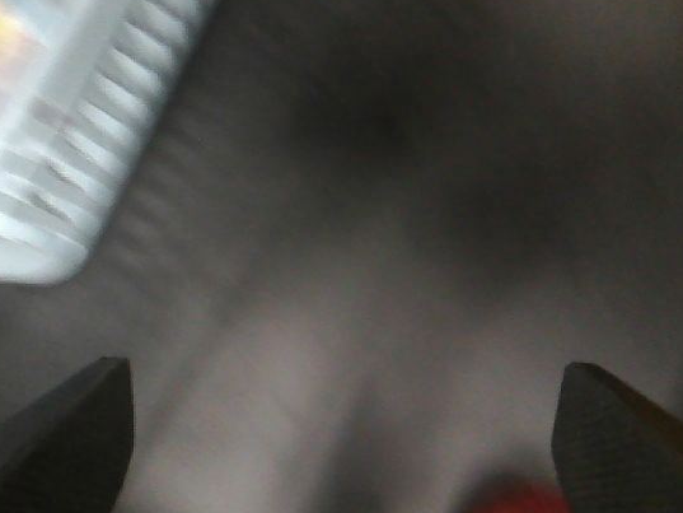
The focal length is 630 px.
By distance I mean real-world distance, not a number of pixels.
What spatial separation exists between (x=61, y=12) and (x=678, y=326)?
1.084 ft

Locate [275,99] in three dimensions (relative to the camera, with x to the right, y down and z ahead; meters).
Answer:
(-0.039, -0.094, 0.377)

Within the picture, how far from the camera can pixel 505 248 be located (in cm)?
35.6

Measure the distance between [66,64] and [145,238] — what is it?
0.138 metres

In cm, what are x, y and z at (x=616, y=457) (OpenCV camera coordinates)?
(4.3, 3.1, 9.9)

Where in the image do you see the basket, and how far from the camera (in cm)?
(33, 129), 23.3 cm

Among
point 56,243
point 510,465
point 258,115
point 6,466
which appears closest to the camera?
point 6,466

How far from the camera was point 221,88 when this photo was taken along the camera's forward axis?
1.244 ft

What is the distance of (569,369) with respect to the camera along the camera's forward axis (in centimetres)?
11.6

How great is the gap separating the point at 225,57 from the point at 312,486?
0.252 metres

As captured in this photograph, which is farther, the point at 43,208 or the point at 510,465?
the point at 510,465

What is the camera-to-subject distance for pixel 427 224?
359 millimetres

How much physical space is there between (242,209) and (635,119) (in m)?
0.236

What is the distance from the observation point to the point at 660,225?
358 millimetres

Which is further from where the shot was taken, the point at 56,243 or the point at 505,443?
the point at 505,443

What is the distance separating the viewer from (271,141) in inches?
14.59

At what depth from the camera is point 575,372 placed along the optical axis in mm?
114

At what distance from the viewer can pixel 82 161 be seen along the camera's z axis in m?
0.274
